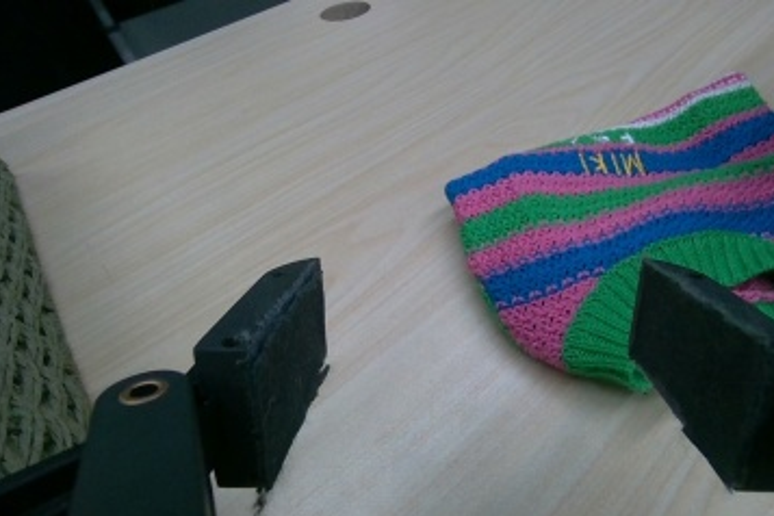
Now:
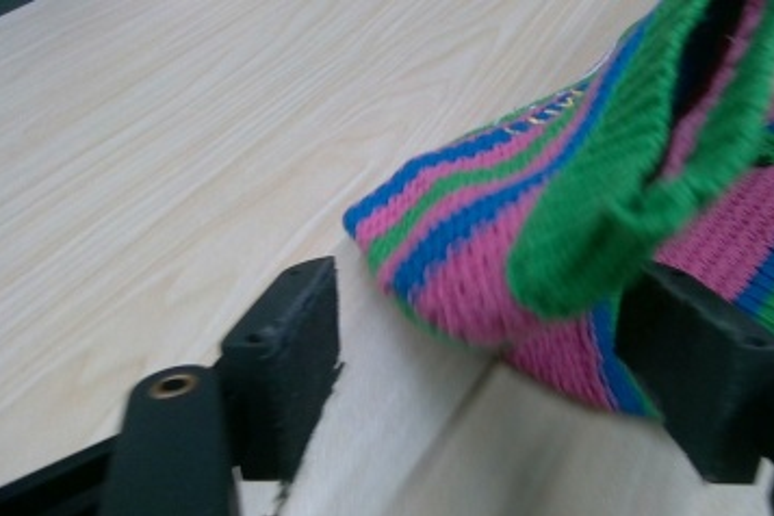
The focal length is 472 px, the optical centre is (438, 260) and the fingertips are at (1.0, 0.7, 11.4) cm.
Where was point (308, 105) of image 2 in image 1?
[463, 115]
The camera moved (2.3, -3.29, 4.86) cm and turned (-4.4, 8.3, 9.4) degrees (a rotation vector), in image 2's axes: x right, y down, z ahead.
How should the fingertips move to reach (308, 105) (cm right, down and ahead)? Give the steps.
Match in image 1: (463, 115)
Lens distortion: small
With the camera's turn undone = (463, 115) rotated by (4.4, -8.3, -9.4) degrees = (367, 77)
Disparity in x = 367 − 308 = 59 px
Pixels from centre = 367 − 438 = -71 px
Depth = (focal length × move right − pixels from centre × move ahead) ÷ disparity = (472 × 2.3 − (-71) × 4.86) ÷ 59 = (1085.6 − (-345.06)) ÷ 59 = 1430.66 ÷ 59 = 24.2 cm
Right of the camera = (x − centre x) × depth ÷ focal length = (308 − 438) × 24.2 ÷ 472 = -6.7 cm
Down from the camera = (y − centre y) × depth ÷ focal length = (105 − 260) × 24.2 ÷ 472 = -7.9 cm
Offset = (right, down, depth) − fingertips = (-6.7, -7.9, 24.2) − (1.0, 0.7, 11.4) = (-7.7, -8.6, 12.8) cm
Between the fingers? no
